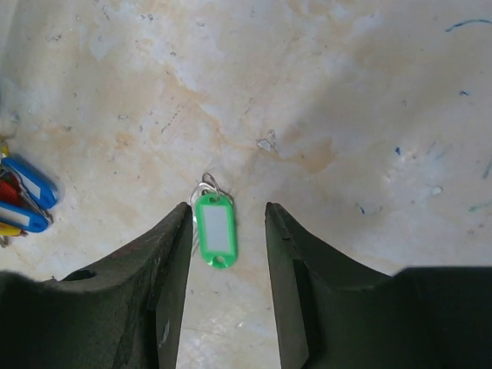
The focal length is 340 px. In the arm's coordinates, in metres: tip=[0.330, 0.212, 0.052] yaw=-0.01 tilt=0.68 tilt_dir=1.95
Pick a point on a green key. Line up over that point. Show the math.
Green key: pixel (213, 208)
Spot straight below the gripper: (253, 183)
Gap right in the picture ≈ -0.023 m
Gap up in the picture ≈ -0.017 m
Picture right, in the arm's axes = (cos(yaw), sin(yaw)) = (cos(-0.01), sin(-0.01)) = (1.000, -0.010)
Picture up, in the arm's axes = (-sin(yaw), cos(yaw)) = (0.010, 1.000)
Move = gap right · picture right + gap up · picture up = -0.023 · (1.000, -0.010) + (-0.017) · (0.010, 1.000) = (-0.023, -0.017) m
Target = tip + move = (0.330, 0.212) + (-0.023, -0.017) = (0.307, 0.195) m
Distance to move = √((-0.023)² + (-0.017)²) = 0.029 m
Lined up already (within 0.02 m)? 0.029 ≥ 0.02, so no
